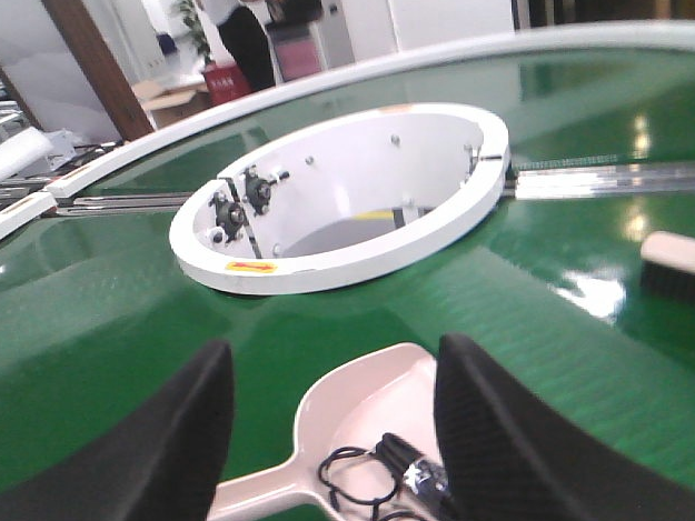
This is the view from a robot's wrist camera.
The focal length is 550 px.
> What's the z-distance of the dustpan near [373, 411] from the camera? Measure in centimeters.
51.5
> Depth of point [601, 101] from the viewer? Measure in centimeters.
103.2
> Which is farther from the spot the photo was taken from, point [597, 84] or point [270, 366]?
point [597, 84]
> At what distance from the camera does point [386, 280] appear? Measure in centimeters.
69.2
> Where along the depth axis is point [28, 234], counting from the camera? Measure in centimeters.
117.1
